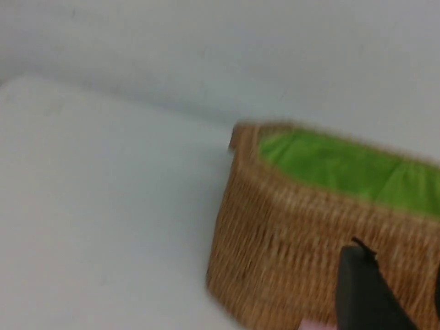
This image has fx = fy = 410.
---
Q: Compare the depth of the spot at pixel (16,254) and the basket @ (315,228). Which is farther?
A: The spot at pixel (16,254).
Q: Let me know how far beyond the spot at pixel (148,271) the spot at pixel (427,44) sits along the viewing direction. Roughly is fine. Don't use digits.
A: Twenty-four centimetres.
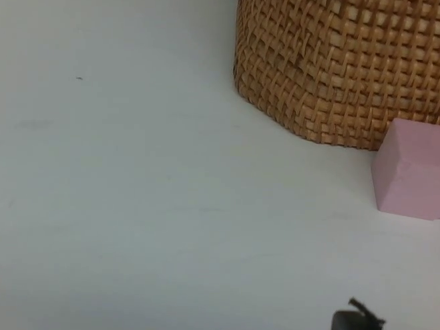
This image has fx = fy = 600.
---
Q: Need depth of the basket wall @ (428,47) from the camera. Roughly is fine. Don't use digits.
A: Thirty centimetres.
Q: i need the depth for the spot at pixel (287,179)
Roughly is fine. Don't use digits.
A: Thirty-two centimetres.
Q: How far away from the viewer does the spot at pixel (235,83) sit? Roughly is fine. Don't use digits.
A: Thirty-seven centimetres.
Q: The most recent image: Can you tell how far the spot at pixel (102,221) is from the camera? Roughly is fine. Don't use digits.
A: Twenty-seven centimetres.
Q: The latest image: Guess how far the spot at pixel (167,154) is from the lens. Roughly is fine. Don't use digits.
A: Thirty-two centimetres.
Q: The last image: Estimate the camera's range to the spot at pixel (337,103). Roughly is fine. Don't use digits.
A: Thirty-two centimetres.
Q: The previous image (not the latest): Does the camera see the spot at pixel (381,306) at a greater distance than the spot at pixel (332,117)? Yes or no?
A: No.
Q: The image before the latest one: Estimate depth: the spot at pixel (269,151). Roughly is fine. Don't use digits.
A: Forty-five centimetres.
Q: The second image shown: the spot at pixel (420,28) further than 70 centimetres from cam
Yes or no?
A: No.
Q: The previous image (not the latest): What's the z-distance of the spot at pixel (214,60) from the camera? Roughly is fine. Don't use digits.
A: Seventy-one centimetres.
